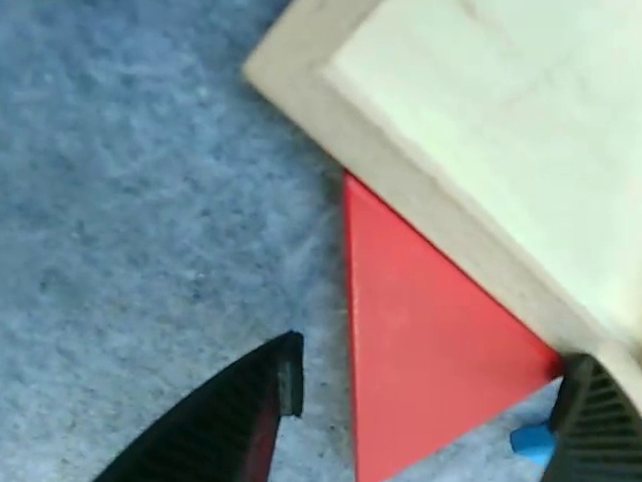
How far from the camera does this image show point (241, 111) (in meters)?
0.092

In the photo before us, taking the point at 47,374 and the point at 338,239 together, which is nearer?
the point at 338,239

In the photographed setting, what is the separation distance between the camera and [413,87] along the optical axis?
8.5cm

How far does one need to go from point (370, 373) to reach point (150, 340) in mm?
53

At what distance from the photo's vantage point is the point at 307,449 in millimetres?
142

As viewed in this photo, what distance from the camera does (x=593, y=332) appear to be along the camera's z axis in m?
0.105

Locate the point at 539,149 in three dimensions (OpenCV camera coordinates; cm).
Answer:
(3.8, -1.6, 8.9)

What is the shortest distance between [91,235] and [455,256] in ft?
0.242

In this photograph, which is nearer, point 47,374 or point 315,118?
point 315,118

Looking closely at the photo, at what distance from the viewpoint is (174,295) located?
0.382 feet

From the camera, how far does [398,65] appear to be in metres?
0.083

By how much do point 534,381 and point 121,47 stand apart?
0.104 meters

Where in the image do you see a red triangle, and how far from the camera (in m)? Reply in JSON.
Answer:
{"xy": [416, 337], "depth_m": 0.106}

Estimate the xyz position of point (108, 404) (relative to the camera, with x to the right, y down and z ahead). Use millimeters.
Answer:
(-56, 43, 138)

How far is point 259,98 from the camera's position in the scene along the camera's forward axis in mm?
91

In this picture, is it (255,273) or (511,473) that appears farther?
(511,473)

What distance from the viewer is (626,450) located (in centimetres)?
8.3

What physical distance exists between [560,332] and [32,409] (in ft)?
0.442
